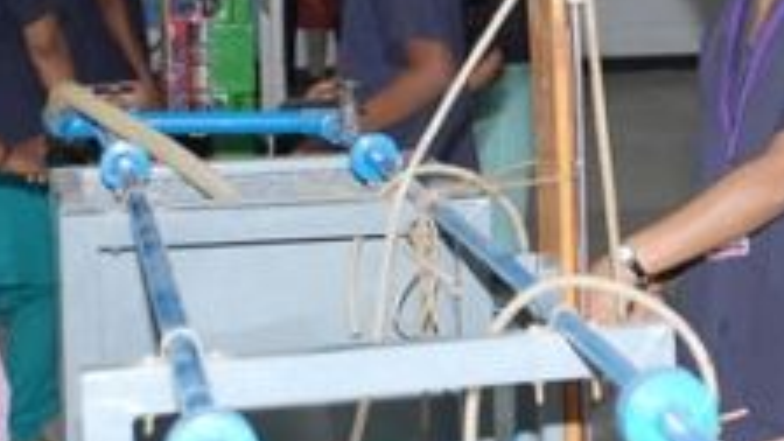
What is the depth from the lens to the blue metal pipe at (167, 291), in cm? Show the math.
Edge pixels: (127, 192), (200, 411)
Actual size across the line of sight ≈ 17.2 cm
Size in pixels = √((200 - 127)² + (411 - 192)²) = 231 px
Focal length ≈ 2280 px
Depth = focal length × actual size / size in pixels = 2280 × 17.2 / 231 = 169.8 cm
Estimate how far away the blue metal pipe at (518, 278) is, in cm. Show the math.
Edge pixels: (428, 206), (627, 385)
Actual size across the line of sight ≈ 19.4 cm
Size in pixels = √((627 - 428)² + (385 - 206)²) = 268 px
Depth = focal length × actual size / size in pixels = 2280 × 19.4 / 268 = 165.0 cm
